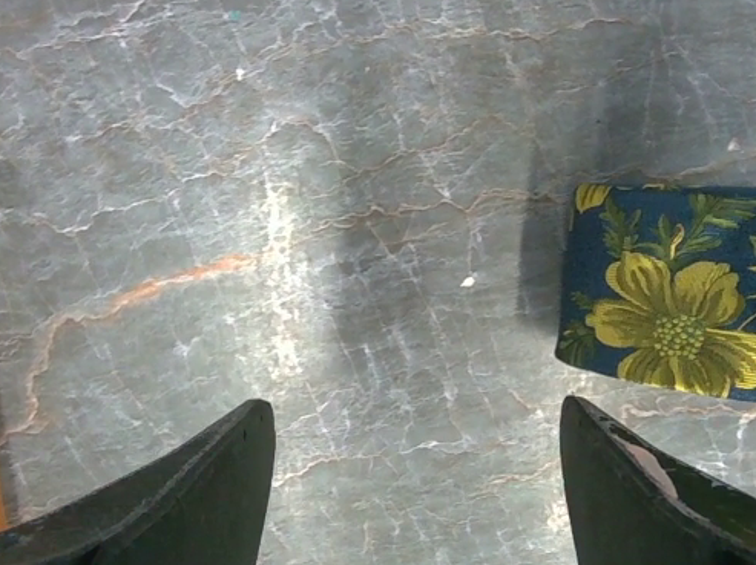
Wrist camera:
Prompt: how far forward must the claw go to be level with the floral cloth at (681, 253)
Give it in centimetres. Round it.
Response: 5 centimetres

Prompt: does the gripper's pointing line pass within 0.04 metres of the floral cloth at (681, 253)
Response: nope

